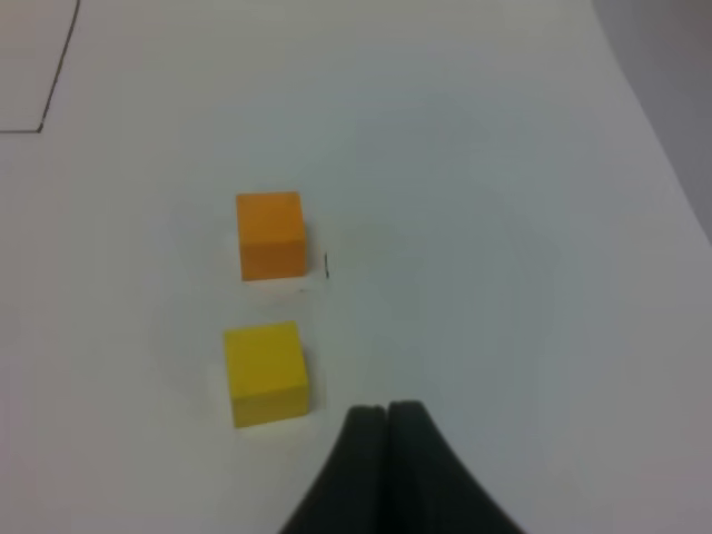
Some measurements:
The yellow cube at column 265, row 373 sits 0.248 metres from the gripper's fingertips.
The along-axis distance from the fingertips to the orange cube at column 269, row 234 works out to 0.294 metres.
The orange cube at column 269, row 234 is positioned to the gripper's left.
